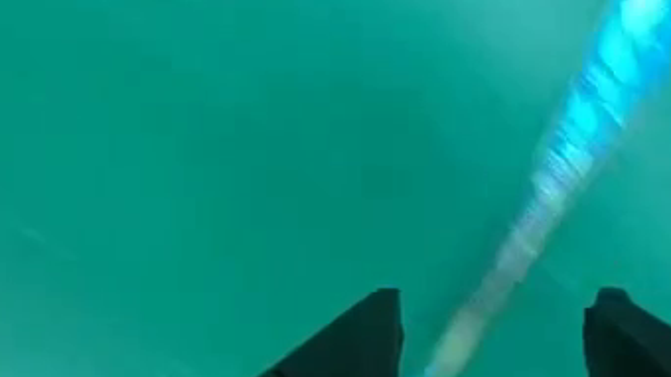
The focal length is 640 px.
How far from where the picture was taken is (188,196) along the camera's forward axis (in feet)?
0.596

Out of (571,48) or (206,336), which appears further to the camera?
(206,336)

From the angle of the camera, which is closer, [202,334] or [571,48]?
[571,48]

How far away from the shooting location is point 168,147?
0.180m

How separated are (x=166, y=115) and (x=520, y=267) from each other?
0.345 ft

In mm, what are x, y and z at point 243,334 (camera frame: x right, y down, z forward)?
(-26, 42, 187)

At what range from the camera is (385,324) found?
0.288 feet

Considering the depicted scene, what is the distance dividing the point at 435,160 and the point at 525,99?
0.030 m

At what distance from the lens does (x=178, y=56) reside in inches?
6.92

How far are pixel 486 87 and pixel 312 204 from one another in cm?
5.7

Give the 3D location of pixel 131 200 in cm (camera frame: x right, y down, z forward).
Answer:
(-5.5, 0.3, 18.4)

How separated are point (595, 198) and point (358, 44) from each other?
77mm

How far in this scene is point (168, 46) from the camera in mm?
176

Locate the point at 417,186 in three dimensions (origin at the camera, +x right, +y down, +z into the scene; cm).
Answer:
(2.3, 0.0, 17.4)

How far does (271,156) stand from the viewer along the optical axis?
6.99 inches

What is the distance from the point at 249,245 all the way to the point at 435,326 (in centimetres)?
5.7

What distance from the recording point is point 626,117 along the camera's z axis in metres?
0.164

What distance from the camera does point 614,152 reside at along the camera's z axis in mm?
166

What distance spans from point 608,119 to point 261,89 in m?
0.094

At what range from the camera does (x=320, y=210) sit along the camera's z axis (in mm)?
178
